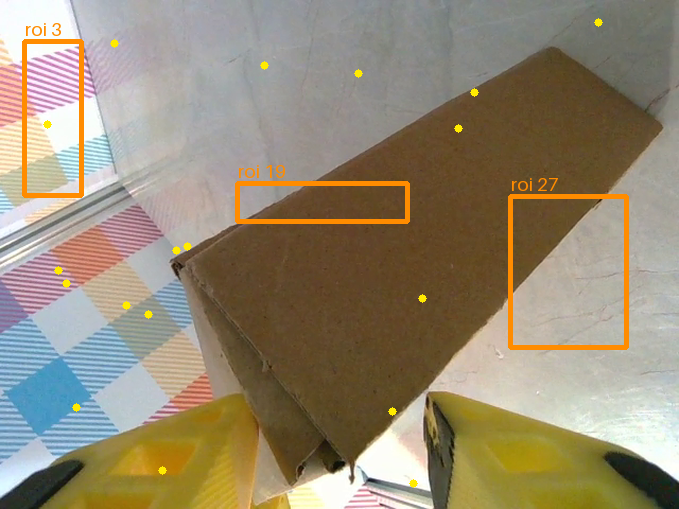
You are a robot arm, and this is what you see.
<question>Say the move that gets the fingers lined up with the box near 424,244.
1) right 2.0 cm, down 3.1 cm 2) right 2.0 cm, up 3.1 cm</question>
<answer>2)</answer>
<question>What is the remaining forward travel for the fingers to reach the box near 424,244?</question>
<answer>2.2 cm.</answer>
